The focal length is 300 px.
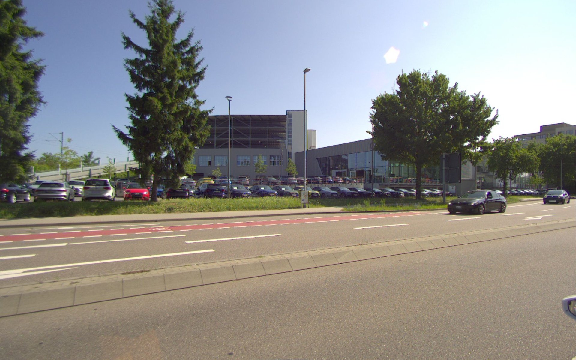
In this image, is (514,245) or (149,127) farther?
(149,127)

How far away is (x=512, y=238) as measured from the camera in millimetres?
8129

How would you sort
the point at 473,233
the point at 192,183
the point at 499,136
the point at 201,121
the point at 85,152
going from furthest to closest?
1. the point at 85,152
2. the point at 499,136
3. the point at 192,183
4. the point at 201,121
5. the point at 473,233

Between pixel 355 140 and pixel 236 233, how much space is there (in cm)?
5997

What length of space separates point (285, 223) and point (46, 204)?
495 inches

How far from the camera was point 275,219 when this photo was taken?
14.5 metres

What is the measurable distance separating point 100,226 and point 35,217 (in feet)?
15.5

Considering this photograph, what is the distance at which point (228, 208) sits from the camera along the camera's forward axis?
1944cm

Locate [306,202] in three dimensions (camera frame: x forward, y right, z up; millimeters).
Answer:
(23886, 1302, -1536)

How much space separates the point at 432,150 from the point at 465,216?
1888 cm

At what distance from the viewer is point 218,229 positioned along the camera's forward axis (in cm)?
1021

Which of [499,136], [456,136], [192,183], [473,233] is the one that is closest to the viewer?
[473,233]

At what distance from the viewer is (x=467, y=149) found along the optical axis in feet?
111

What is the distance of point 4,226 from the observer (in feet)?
38.6

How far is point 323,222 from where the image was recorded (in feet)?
40.9

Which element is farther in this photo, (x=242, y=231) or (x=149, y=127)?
(x=149, y=127)

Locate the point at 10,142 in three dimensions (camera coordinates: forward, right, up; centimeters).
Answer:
(1438, -1364, 183)

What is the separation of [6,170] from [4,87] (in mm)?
3923

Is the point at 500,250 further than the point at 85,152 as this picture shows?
No

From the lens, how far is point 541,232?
30.2ft

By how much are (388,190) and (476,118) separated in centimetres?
1153

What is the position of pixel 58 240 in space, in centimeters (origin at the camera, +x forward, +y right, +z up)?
(795, -625, -151)

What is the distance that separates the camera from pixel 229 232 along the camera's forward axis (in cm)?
939
